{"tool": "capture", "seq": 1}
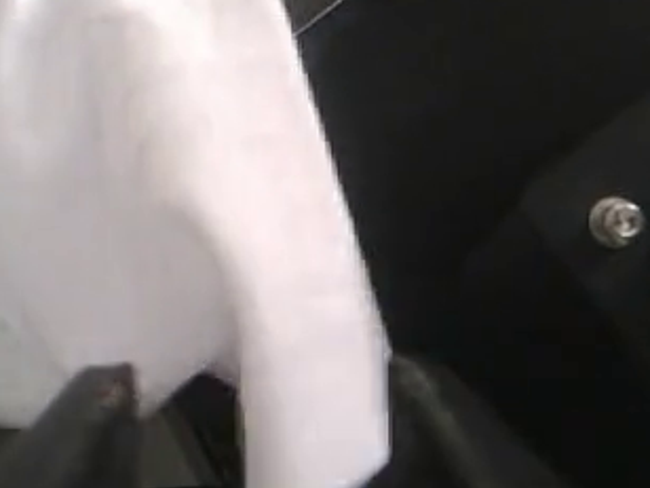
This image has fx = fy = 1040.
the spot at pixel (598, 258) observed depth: 18.2 centimeters
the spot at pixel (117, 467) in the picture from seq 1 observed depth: 11.1 centimeters
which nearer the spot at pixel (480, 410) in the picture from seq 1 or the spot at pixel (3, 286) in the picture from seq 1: The spot at pixel (480, 410) in the picture from seq 1
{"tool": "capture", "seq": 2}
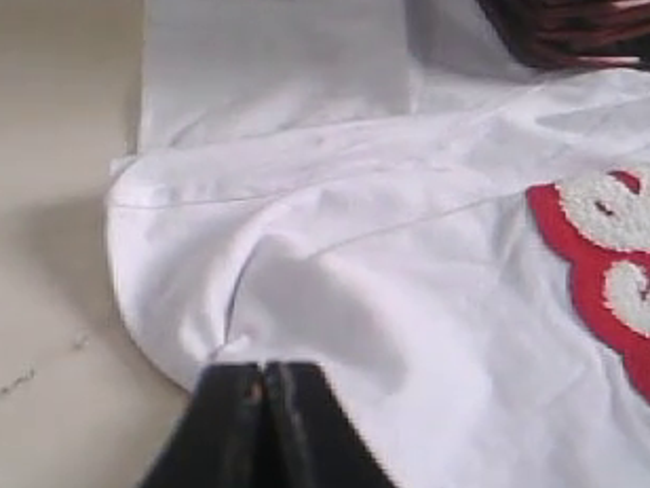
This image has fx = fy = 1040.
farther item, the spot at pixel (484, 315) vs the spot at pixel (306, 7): The spot at pixel (306, 7)
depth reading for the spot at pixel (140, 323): 35.9 centimeters
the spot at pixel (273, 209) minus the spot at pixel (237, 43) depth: -10.2 centimeters
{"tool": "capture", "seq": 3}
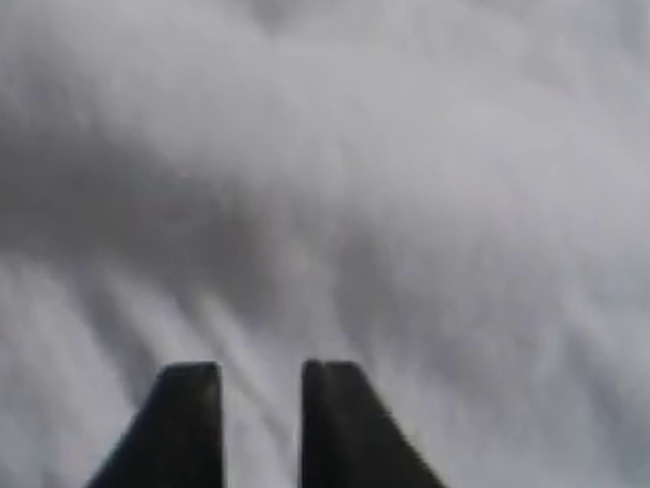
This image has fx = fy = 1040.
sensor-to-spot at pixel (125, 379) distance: 13.6 centimeters
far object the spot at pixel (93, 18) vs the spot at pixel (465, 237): The spot at pixel (465, 237)
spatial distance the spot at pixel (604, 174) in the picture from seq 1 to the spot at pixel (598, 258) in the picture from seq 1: 1.5 centimeters
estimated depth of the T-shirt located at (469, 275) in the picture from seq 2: 37.5 centimeters
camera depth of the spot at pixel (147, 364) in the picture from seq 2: 35.2 centimeters
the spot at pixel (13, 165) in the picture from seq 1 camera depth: 19.3 centimeters
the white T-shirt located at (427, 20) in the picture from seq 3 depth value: 17.8 centimeters
